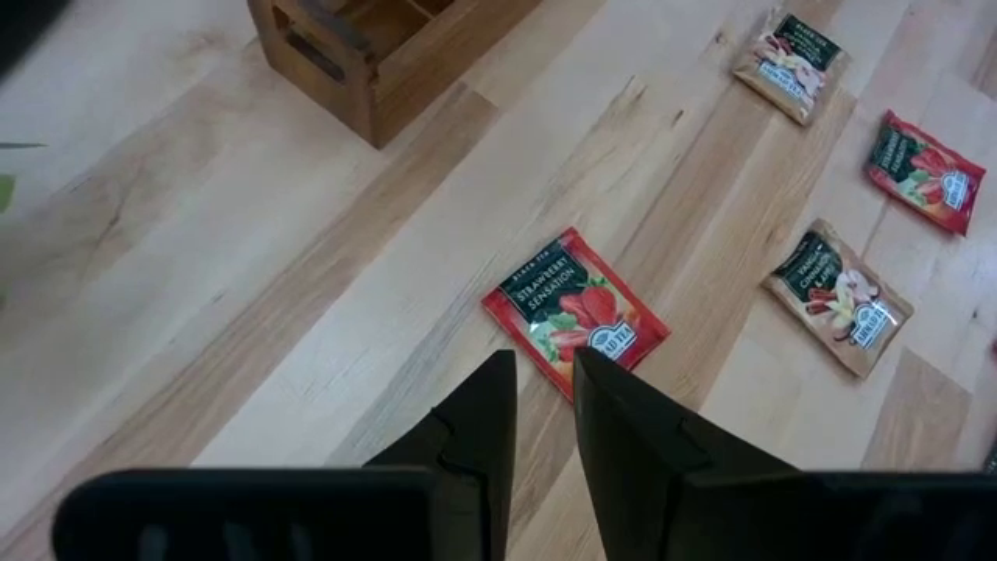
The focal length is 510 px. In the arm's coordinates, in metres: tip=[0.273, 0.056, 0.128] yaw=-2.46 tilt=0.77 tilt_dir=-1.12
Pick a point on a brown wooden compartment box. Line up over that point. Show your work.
Brown wooden compartment box: at (371, 55)
Where the gripper would land: (462, 439)
Error right in the picture ≈ -0.052 m
Error up in the picture ≈ 0.144 m
Picture right, in the arm's axes = (cos(yaw), sin(yaw)) = (cos(-2.46), sin(-2.46)) = (-0.777, -0.630)
Picture up, in the arm's axes = (-sin(yaw), cos(yaw)) = (0.630, -0.777)
Move = error right × picture right + error up × picture up = -0.052 × (-0.777, -0.630) + 0.144 × (0.630, -0.777) = (0.131, -0.079) m
Target = tip + move = (0.273, 0.056) + (0.131, -0.079) = (0.404, -0.023) m
Distance to move = √(0.131² + (-0.079)²) = 0.153 m
Already lined up (within 0.02 m)? 0.153 ≥ 0.02, so no
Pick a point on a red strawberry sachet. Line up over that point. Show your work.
Red strawberry sachet: at (566, 306)
Where the gripper would land: (462, 439)
Error right in the picture ≈ 0.049 m
Error up in the picture ≈ 0.063 m
Picture right, in the arm's axes = (cos(yaw), sin(yaw)) = (cos(-2.46), sin(-2.46)) = (-0.777, -0.630)
Picture up, in the arm's axes = (-sin(yaw), cos(yaw)) = (0.630, -0.777)
Move = error right × picture right + error up × picture up = 0.049 × (-0.777, -0.630) + 0.063 × (0.630, -0.777) = (0.002, -0.080) m
Target = tip + move = (0.273, 0.056) + (0.002, -0.080) = (0.275, -0.024) m
Distance to move = √(0.002² + (-0.080)²) = 0.080 m
Already lined up (within 0.02 m)? 0.080 ≥ 0.02, so no
